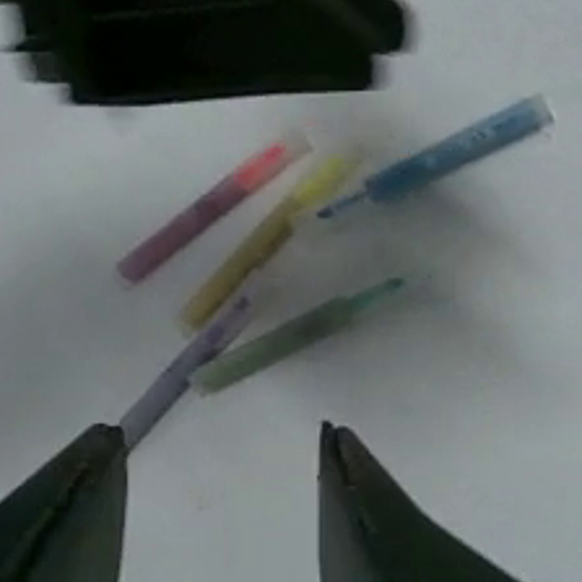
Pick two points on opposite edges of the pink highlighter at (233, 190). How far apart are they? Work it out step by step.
Real span ≈ 11.2 cm
Opposite edges: (123, 275), (302, 137)
Span in the image = √((302 − 123)² + (275 − 137)²) = 226 px
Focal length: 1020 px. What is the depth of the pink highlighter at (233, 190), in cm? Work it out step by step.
Distance from the camera = focal length × real span / span in the image = 1020 × 11.2 / 226 = 50.5 cm
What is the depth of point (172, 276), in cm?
49.5
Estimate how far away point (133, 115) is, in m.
0.560
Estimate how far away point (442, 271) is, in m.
0.407
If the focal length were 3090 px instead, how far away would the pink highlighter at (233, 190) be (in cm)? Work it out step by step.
Distance from the camera = focal length × real span / span in the image = 3090 × 11.2 / 226 = 153.1 cm
